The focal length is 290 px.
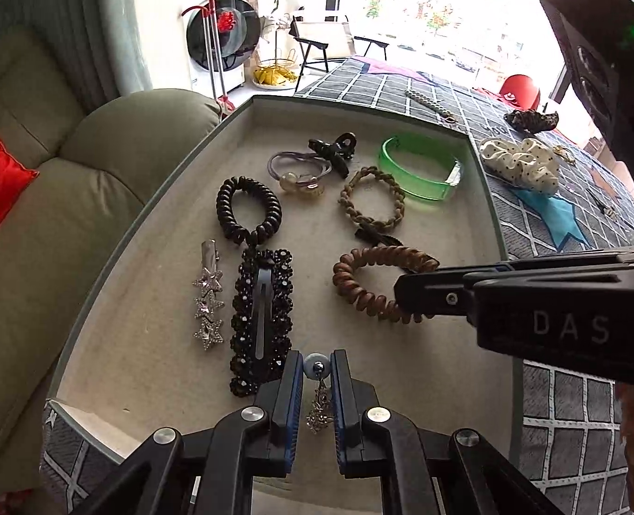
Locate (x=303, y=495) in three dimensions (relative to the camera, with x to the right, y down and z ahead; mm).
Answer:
(-6, 103, 93)

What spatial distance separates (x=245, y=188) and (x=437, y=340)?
0.516 feet

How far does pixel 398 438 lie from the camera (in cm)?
6.3

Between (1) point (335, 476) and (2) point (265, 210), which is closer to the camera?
(1) point (335, 476)

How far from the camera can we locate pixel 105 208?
0.333m

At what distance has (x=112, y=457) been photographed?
72mm

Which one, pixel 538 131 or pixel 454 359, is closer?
pixel 454 359

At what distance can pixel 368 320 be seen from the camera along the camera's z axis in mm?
145

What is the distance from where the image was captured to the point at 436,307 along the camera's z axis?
11.6 centimetres

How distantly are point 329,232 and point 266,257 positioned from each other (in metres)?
0.045

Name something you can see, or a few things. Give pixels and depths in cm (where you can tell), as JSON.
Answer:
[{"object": "brown spiral hair tie", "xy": [375, 278]}, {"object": "white dotted scrunchie", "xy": [522, 162], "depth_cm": 22.2}, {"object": "braided band", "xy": [373, 200]}, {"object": "green bracelet", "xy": [419, 171]}, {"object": "star clip", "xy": [209, 299], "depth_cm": 14.1}, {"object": "silver pendant earring", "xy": [318, 395], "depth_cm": 11.3}]

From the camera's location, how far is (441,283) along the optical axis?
11.3 centimetres

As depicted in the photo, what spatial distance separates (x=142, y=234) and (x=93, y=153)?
43.5 centimetres

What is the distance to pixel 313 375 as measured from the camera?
115 mm

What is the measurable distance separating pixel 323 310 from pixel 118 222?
36.6cm

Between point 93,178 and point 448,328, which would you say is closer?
point 448,328

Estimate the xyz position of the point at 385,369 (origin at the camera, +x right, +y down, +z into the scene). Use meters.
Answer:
(0.034, 0.054, 0.130)

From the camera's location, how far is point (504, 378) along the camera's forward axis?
10.9 cm
